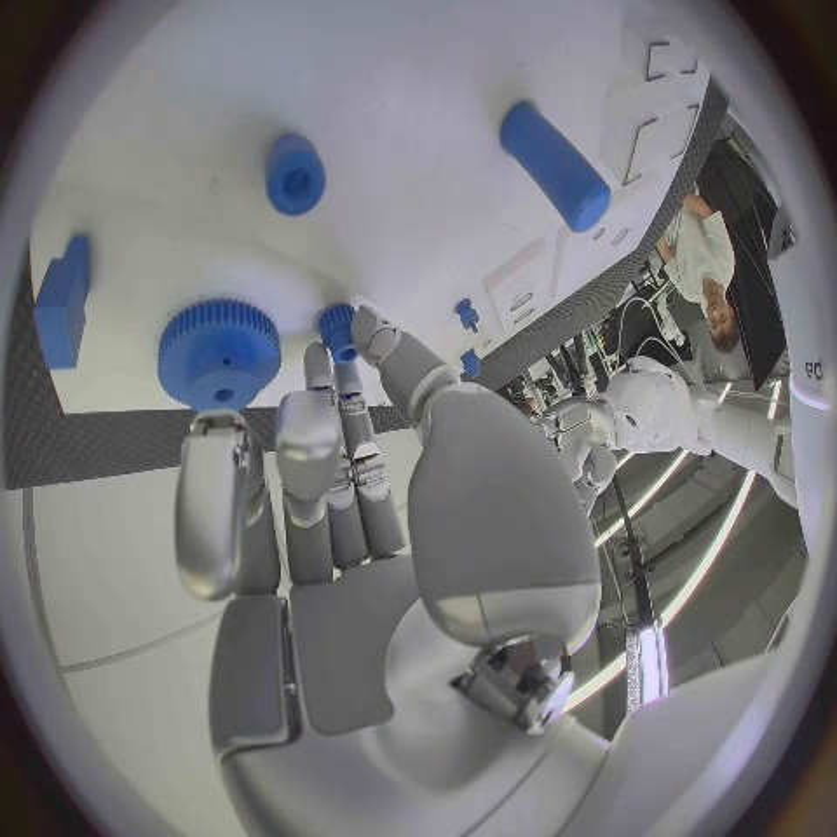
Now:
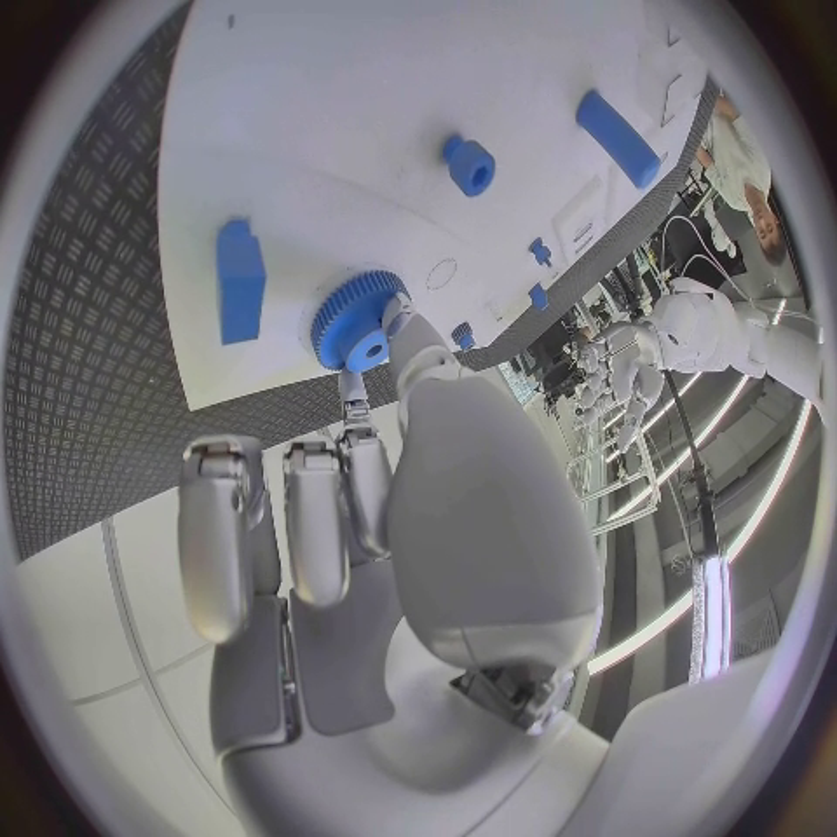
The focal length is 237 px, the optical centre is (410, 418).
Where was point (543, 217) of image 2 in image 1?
[470, 275]
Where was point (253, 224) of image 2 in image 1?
[96, 239]
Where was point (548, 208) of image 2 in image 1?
[477, 265]
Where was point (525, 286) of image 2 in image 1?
[455, 350]
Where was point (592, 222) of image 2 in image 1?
[533, 292]
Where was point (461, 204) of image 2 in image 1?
[343, 239]
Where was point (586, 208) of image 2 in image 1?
[526, 274]
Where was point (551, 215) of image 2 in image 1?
[482, 274]
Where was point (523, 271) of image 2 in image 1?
[448, 332]
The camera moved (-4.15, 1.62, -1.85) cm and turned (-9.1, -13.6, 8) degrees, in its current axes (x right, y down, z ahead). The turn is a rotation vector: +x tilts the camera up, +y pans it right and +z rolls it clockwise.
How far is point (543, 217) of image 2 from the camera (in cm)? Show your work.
Match in image 1: (470, 275)
Lens distortion: too large to triangulate
Depth ≈ 13.9 cm
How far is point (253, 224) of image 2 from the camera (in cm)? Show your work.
Match in image 1: (96, 239)
Lens distortion: too large to triangulate
Depth ≈ 5.5 cm
